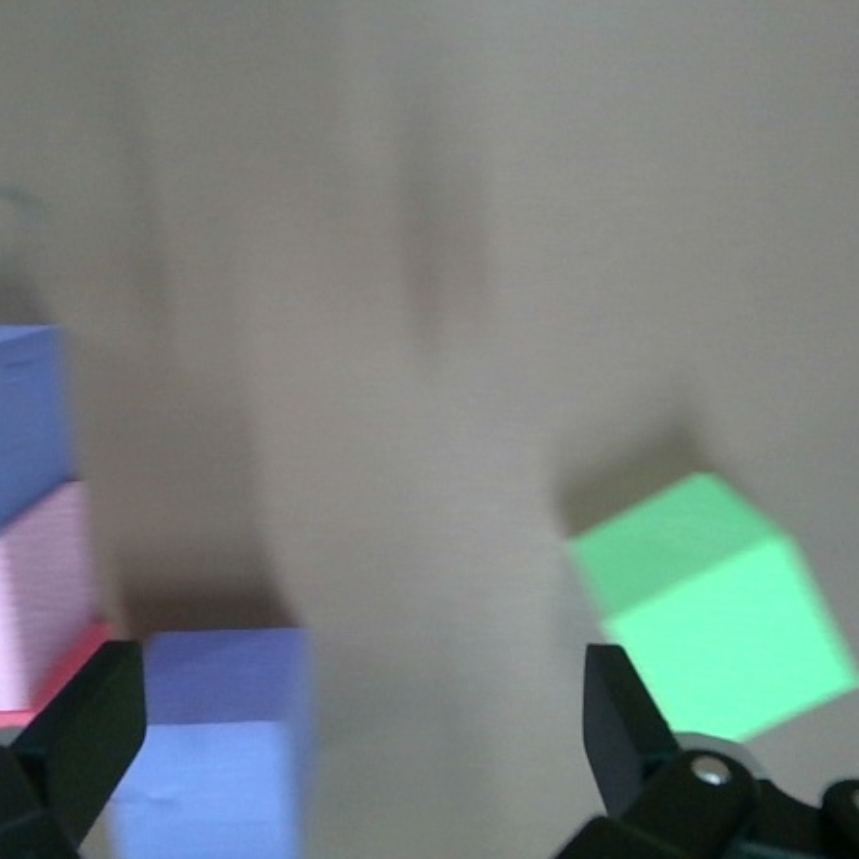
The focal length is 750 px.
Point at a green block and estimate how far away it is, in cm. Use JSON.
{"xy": [702, 588], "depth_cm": 22.5}
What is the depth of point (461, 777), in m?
0.31
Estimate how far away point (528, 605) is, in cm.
29.6
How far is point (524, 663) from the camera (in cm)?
30.1
